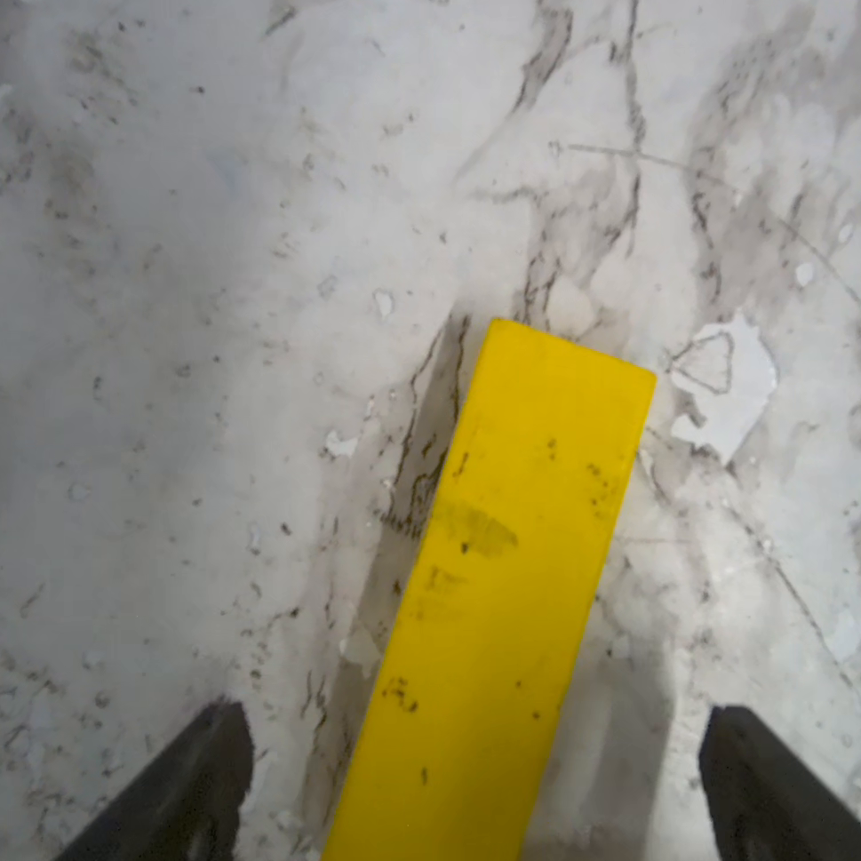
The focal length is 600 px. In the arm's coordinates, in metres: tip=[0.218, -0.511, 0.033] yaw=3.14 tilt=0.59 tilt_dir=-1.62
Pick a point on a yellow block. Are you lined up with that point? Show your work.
Yellow block: at (441, 786)
Where the gripper would land: (470, 729)
Error right in the picture ≈ -0.005 m
Error up in the picture ≈ -0.008 m
Picture right, in the arm's axes = (cos(yaw), sin(yaw)) = (cos(3.14), sin(3.14)) = (-1.000, 0.002)
Picture up, in the arm's axes = (-sin(yaw), cos(yaw)) = (-0.002, -1.000)
Move = error right × picture right + error up × picture up = -0.005 × (-1.000, 0.002) + (-0.008) × (-0.002, -1.000) = (0.005, 0.008) m
Goal = tip + move = (0.218, -0.511) + (0.005, 0.008) = (0.223, -0.503) m
Length of the move = √(0.005² + 0.008²) = 0.009 m
Lined up (within 0.02 m)? 0.009 < 0.02, so yes
